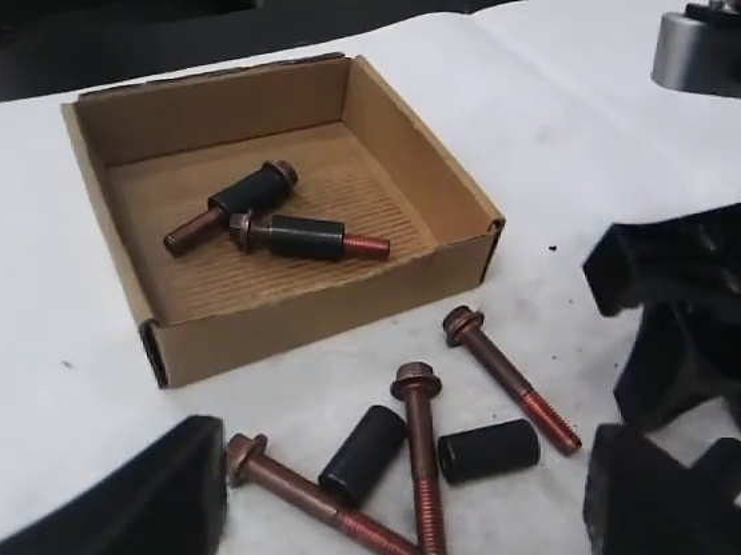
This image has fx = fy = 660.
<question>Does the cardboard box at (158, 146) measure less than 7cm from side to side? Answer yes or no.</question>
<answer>no</answer>
